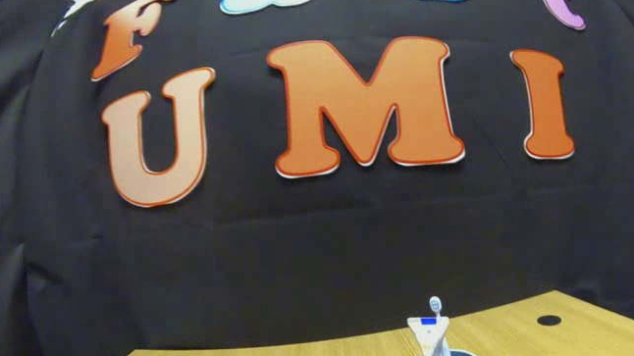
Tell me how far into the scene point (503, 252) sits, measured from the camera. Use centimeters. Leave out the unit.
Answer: 43.7
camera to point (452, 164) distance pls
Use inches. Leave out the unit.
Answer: 18.0
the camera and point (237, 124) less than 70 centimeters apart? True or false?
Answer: true
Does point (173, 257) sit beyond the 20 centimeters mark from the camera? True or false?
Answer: true
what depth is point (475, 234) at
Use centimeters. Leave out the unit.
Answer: 44.0
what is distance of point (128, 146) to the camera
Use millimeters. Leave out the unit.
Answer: 487
